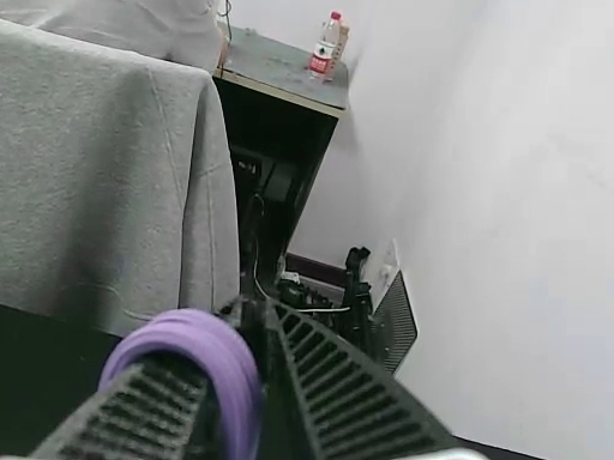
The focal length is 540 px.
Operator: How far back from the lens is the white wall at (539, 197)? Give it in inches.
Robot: Looks like 38.2 in.
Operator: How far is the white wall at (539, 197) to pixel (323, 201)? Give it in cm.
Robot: Roughly 103.8 cm.
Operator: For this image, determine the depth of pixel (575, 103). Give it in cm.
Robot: Maybe 94.0 cm.
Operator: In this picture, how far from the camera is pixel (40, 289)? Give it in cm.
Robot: Looks like 63.7 cm.
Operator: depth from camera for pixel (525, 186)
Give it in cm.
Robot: The camera is 102.8 cm from pixel (525, 186).
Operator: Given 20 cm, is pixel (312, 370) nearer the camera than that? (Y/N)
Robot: Y
